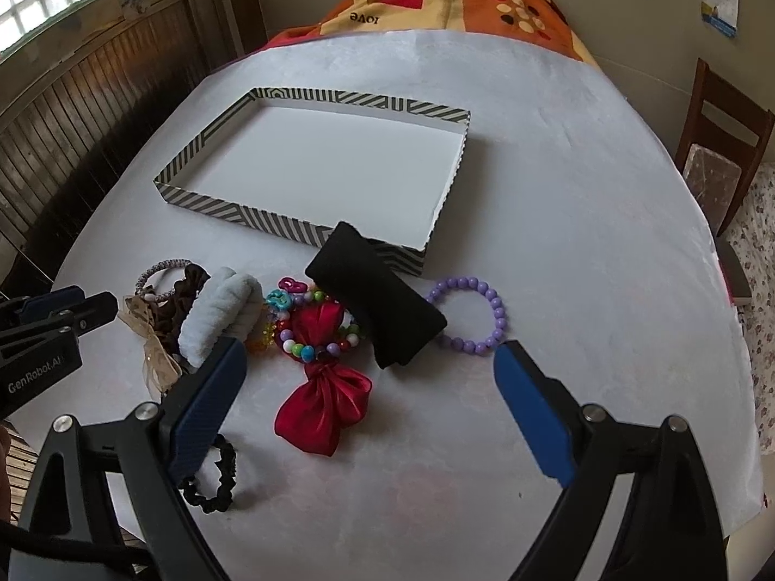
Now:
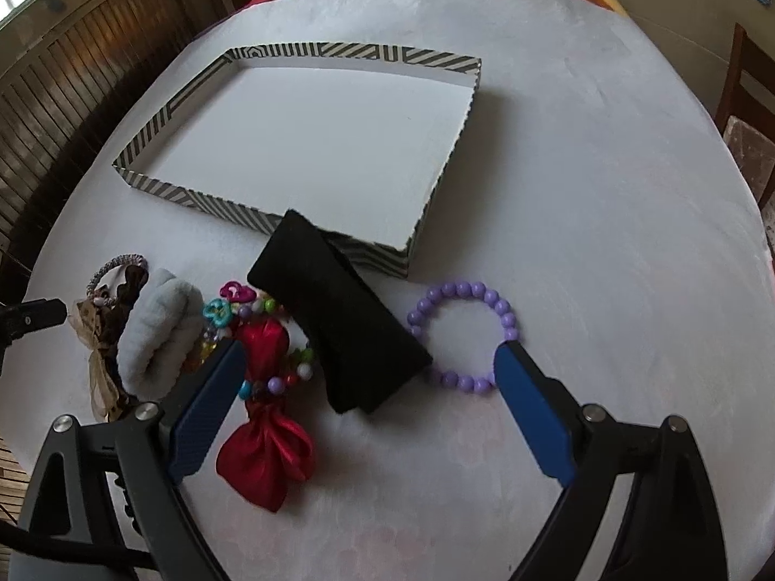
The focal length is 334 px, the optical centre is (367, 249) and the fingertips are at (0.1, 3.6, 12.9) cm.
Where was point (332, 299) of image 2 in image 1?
[378, 282]
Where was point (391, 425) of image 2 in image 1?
[416, 380]
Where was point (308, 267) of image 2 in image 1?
[359, 261]
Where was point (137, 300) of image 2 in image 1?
[200, 292]
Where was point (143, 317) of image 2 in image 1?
[214, 303]
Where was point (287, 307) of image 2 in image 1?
[337, 294]
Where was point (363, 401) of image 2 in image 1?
[402, 357]
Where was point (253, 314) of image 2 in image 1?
[305, 302]
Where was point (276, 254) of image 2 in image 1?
[331, 254]
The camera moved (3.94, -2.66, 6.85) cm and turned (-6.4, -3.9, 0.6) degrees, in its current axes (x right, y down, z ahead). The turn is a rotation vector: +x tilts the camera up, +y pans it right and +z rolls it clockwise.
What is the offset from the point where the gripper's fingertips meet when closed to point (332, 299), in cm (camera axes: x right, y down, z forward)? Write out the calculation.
Same point in image 1: (378, 282)
Lens distortion: small
Without the rotation = (378, 282) rotated by (6.4, 3.9, -0.6) degrees = (401, 244)
Shift in x = 401 - 332 = 69 px
Pixels from centre = 401 - 367 = 34 px
Depth = (focal length · move right - pixels from centre · move ahead) / shift = (334 · 3.94 - 34 · 6.85) / 69 = (1315.96 - 232.9) / 69 = 1083.06 / 69 = 15.7 cm
Right of the camera = (x - centre x) · depth / focal length = (332 - 367) · 15.7 / 334 = -1.6 cm
Down from the camera = (y - centre y) · depth / focal length = (299 - 249) · 15.7 / 334 = 2.4 cm
Offset = (right, down, depth) - fingertips = (-1.6, 2.4, 15.7) - (0.1, 3.6, 12.9) = (-1.7, -1.2, 2.8) cm
Would closing now pinch that exact spot? no
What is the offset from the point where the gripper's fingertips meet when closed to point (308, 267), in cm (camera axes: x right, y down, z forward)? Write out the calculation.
Same point in image 1: (359, 261)
Lens distortion: small
Without the rotation = (359, 261) rotated by (6.4, 3.9, -0.6) degrees = (382, 224)
Shift in x = 382 - 308 = 74 px
Pixels from centre = 382 - 367 = 15 px
Depth = (focal length · move right - pixels from centre · move ahead) / shift = (334 · 3.94 - 15 · 6.85) / 74 = (1315.96 - 102.75) / 74 = 1213.21 / 74 = 16.4 cm
Right of the camera = (x - centre x) · depth / focal length = (308 - 367) · 16.4 / 334 = -2.9 cm
Down from the camera = (y - centre y) · depth / focal length = (267 - 249) · 16.4 / 334 = 0.9 cm
Offset = (right, down, depth) - fingertips = (-2.9, 0.9, 16.4) - (0.1, 3.6, 12.9) = (-3.0, -2.7, 3.5) cm
Would closing now pinch that exact spot? no
